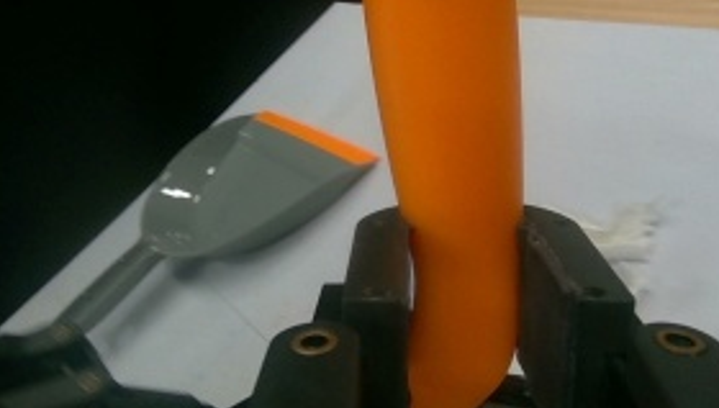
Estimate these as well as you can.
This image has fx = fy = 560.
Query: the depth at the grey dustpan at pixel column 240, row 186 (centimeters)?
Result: 46.7 centimeters
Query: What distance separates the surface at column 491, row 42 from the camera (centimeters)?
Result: 8.3 centimeters
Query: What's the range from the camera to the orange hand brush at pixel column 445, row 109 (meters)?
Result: 0.084 meters
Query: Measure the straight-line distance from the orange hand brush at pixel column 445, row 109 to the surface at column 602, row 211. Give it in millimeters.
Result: 218 millimeters
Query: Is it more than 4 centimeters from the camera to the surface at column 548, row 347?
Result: yes
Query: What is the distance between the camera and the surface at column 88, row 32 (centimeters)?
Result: 56.9 centimeters
